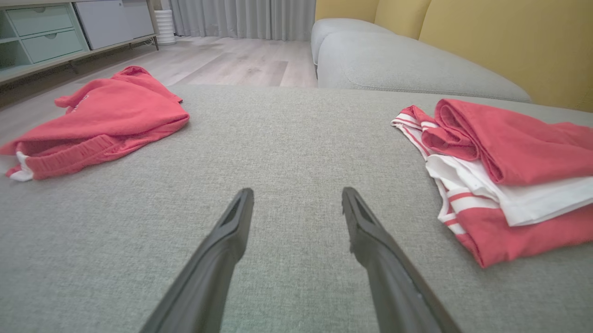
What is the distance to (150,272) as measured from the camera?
142 millimetres

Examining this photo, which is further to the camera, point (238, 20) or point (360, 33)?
point (238, 20)

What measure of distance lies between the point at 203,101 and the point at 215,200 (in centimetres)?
22.0

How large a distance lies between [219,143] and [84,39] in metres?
2.217

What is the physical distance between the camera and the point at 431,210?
7.07 inches

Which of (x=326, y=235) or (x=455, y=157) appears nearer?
(x=326, y=235)

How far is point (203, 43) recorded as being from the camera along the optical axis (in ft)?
9.186

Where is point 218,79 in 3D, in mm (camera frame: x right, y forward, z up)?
(-572, 1651, 715)

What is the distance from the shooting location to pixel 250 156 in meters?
0.225

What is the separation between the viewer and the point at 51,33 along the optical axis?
4.373 ft

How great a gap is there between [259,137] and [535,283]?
25.5 centimetres

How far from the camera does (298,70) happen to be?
194.7 cm

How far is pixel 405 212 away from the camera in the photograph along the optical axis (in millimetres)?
177

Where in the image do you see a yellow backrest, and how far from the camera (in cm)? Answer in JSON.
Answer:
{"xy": [509, 42], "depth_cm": 72.9}

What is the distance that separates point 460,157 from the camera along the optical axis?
19.5 cm

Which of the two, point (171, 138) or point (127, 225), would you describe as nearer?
point (127, 225)

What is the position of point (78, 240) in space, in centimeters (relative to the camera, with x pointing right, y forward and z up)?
(-15.5, 15.5, -4.5)

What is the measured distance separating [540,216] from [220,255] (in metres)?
0.220
